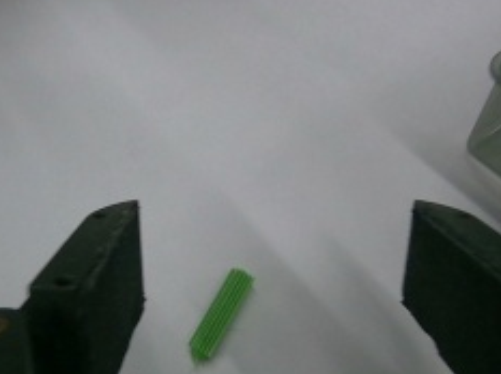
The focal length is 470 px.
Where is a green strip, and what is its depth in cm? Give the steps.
Position in the image: (216, 321)
Opposite edges: (194, 360), (246, 271)
Size in pixels = √((246 - 194)² + (360 - 271)²) = 103 px
Physical size ≈ 2.7 cm
Depth = focal length · physical size / size in pixels = 470 · 2.7 / 103 = 12.3 cm
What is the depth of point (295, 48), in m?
0.174
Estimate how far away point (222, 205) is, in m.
0.142
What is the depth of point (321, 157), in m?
0.147
